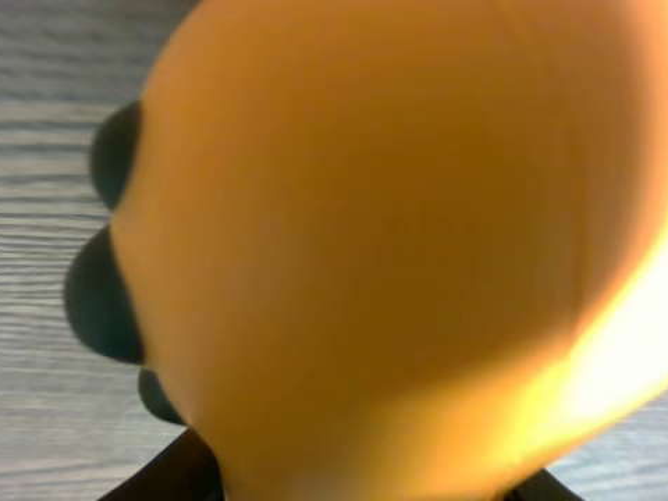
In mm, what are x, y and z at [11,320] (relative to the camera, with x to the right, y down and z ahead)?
(-112, 24, 160)

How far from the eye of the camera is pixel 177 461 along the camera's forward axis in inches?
2.55

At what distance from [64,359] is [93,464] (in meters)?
0.070

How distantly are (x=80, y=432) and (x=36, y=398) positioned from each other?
0.97 inches

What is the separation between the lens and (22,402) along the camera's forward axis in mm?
185

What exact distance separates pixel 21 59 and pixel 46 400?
135mm

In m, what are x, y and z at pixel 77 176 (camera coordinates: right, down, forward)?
(-0.072, -0.021, 0.129)

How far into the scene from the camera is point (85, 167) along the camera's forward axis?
128 mm

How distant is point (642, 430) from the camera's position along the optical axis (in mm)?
199

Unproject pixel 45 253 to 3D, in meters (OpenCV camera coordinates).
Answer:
(-0.091, 0.001, 0.144)

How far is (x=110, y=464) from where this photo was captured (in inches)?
8.27

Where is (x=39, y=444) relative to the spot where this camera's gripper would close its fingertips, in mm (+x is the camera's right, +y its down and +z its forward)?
(-132, 51, 106)

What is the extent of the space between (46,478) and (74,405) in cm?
6.1

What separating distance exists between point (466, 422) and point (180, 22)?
0.105m

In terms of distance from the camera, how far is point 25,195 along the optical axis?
5.23 inches

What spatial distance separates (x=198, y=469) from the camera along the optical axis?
0.210 feet

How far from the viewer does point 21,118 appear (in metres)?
0.120

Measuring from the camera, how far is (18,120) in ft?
0.396

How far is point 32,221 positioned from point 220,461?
108mm
